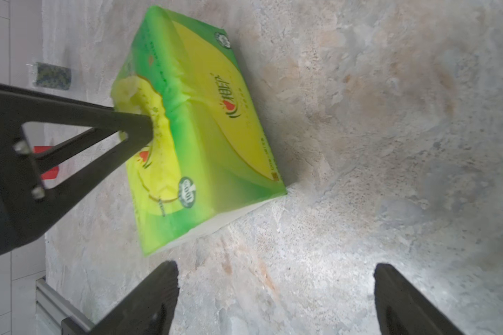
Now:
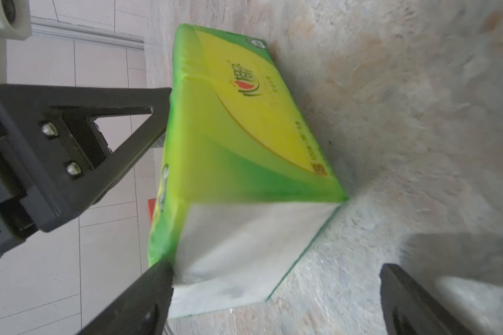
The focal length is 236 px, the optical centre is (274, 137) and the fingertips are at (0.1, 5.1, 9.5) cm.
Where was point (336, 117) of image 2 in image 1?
[263, 106]
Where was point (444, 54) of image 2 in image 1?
[326, 87]
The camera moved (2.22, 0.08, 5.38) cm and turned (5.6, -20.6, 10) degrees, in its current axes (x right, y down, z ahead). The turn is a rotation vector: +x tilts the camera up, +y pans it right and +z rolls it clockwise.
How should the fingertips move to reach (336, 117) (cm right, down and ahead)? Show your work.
Same point in image 1: (263, 106)
Lens distortion: small, but non-square pixels can throw off triangulation
Estimated depth ≈ 12.5 cm
Right of the camera = (x - centre x) · depth / focal length = (336 - 274) · 12.5 / 236 = 3.3 cm
Down from the camera = (y - centre y) · depth / focal length = (117 - 137) · 12.5 / 236 = -1.1 cm
Offset = (right, down, depth) - fingertips = (3.3, -1.1, 12.5) - (0.1, 5.1, 9.5) = (3.2, -6.2, 3.0) cm
If I closed now, would that point be between the fingertips? no
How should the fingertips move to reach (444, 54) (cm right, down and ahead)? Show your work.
Same point in image 1: (326, 87)
Lens distortion: small
Corrected for the turn = (326, 87) rotated by (-5.6, 20.6, -10) degrees = (415, 88)
Parallax in y = 88 - 54 = 34 px
Pixels from centre = 88 - 137 = -49 px
Depth = (focal length · move down - pixels from centre · move ahead) / parallax = (236 · 0.08 - (-49) · 5.38) / 34 = (18.88 - (-263.62)) / 34 = 282.5 / 34 = 8.3 cm
Right of the camera = (x - centre x) · depth / focal length = (444 - 274) · 8.3 / 236 = 6.0 cm
Down from the camera = (y - centre y) · depth / focal length = (54 - 137) · 8.3 / 236 = -2.9 cm
Offset = (right, down, depth) - fingertips = (6.0, -2.9, 8.3) - (0.1, 5.1, 9.5) = (5.9, -8.0, -1.2) cm
If I closed now, would that point be between the fingertips? no
